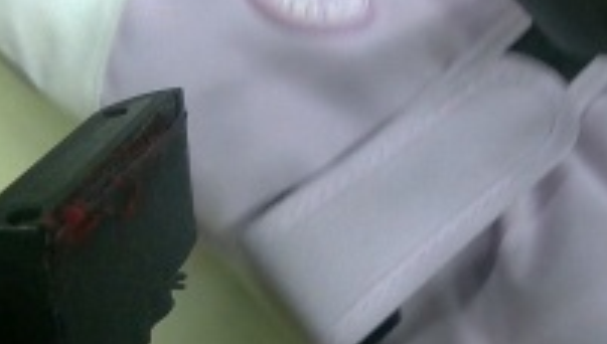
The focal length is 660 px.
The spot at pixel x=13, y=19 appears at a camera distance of 0.143m.
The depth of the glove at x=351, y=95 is 0.128m.
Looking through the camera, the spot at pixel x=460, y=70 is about 0.128m away.
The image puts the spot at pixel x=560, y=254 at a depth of 0.124m.
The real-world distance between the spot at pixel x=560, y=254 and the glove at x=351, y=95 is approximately 0.051m.
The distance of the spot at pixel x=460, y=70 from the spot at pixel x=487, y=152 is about 0.019m.
